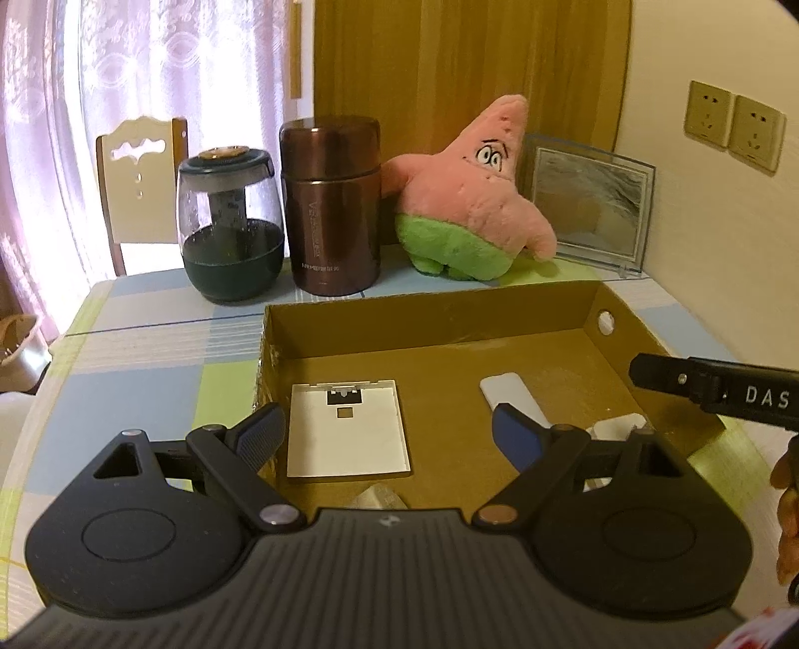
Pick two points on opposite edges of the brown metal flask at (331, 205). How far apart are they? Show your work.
Real size: about 10.6 cm
Edges: (283, 206), (379, 205)
Size in the image = sqrt((379 - 283)^2 + (206 - 205)^2) = 96 px
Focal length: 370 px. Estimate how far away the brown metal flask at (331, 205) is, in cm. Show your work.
Distance = focal length * real size / size in the image = 370 * 10.6 / 96 = 40.9 cm
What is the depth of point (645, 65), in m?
0.393
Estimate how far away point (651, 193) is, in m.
0.451
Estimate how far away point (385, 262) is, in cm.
49.2
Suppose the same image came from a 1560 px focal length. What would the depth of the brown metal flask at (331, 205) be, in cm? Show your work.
Distance = focal length * real size / size in the image = 1560 * 10.6 / 96 = 172.2 cm
